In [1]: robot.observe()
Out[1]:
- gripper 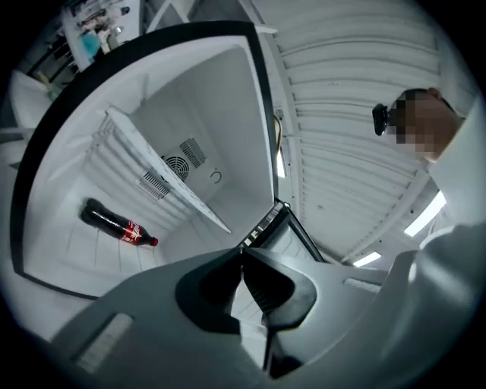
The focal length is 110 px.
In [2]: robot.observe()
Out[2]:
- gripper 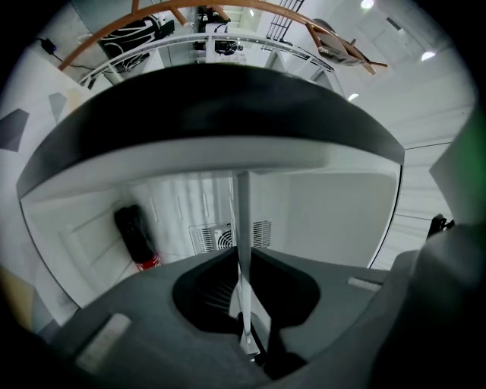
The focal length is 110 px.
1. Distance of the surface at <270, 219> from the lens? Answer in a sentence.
The z-distance from the camera to the surface at <270, 219> is 281 millimeters.
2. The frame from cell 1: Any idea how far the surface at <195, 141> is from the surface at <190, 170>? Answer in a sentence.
The 3D distance between the surface at <195, 141> and the surface at <190, 170> comes to 87 millimeters.
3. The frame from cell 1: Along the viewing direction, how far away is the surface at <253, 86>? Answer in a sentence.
The distance between the lens and the surface at <253, 86> is 114 millimeters.
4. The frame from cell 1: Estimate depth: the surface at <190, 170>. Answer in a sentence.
By my estimate, the surface at <190, 170> is 328 millimeters from the camera.
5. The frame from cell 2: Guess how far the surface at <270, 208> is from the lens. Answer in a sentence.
The camera's distance to the surface at <270, 208> comes out to 273 millimeters.
